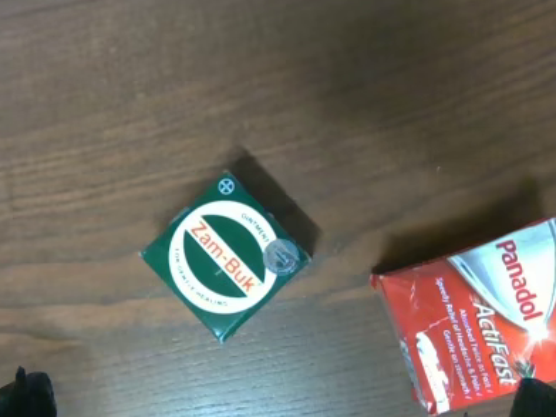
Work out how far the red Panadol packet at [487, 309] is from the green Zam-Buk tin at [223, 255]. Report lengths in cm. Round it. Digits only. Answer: 13
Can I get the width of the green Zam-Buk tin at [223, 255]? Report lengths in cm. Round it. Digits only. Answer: 6
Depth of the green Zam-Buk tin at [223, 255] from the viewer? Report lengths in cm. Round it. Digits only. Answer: 23
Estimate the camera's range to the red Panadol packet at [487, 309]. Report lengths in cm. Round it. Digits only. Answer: 21
